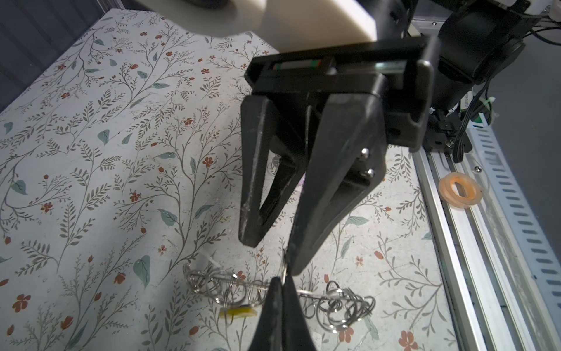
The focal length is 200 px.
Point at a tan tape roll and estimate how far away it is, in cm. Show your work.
Position in the image: (460, 201)
Edges: (452, 205), (468, 176)
Apparent size = sqrt((468 - 452)**2 + (205 - 176)**2) = 33 px
Physical size ~ 4.8 cm
Distance from the camera = focal length * physical size / apparent size = 200 * 4.8 / 33 = 29.1 cm
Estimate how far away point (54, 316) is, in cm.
21.0
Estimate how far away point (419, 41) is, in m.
0.078
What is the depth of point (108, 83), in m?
0.384
